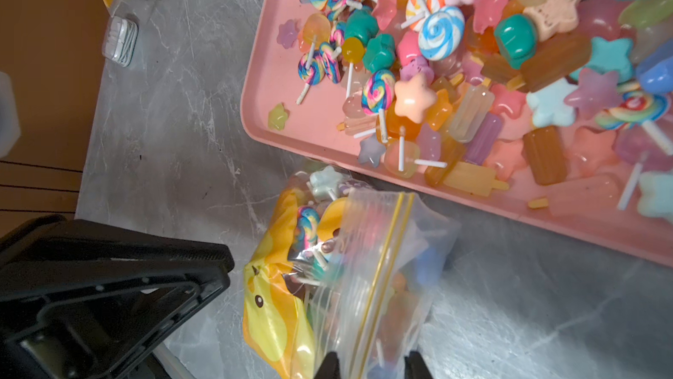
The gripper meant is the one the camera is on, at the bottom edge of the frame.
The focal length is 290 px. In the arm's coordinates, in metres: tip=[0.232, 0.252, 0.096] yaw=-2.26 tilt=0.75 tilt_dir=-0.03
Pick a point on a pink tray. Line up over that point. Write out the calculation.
Pink tray: pixel (663, 246)
Going straight down, the gripper lands at: (445, 312)
Error right in the picture ≈ 0.094 m
Error up in the picture ≈ 0.037 m
Picture right, in the arm's axes = (cos(yaw), sin(yaw)) = (cos(-2.26), sin(-2.26)) = (-0.636, -0.772)
Picture up, in the arm's axes = (-sin(yaw), cos(yaw)) = (0.772, -0.636)
Move = error right · picture right + error up · picture up = 0.094 · (-0.636, -0.772) + 0.037 · (0.772, -0.636) = (-0.031, -0.096) m
New position = tip + move = (0.232, 0.252) + (-0.031, -0.096) = (0.201, 0.156) m
Length of the move = √((-0.031)² + (-0.096)²) = 0.101 m
Already lined up (within 0.02 m)? 0.101 ≥ 0.02, so no
